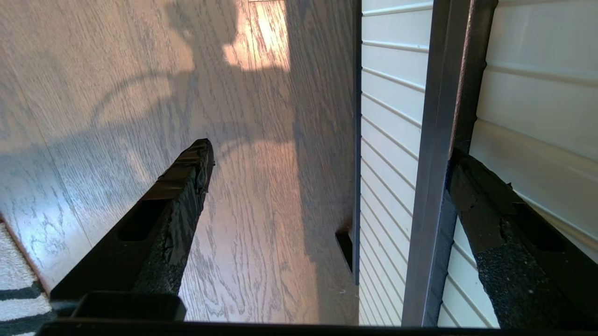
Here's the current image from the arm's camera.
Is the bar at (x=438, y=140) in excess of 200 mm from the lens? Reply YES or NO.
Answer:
NO
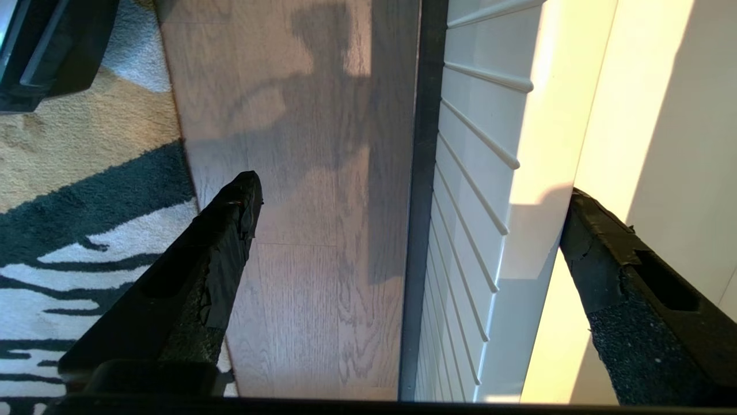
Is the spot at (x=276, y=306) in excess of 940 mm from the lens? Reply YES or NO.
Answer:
NO
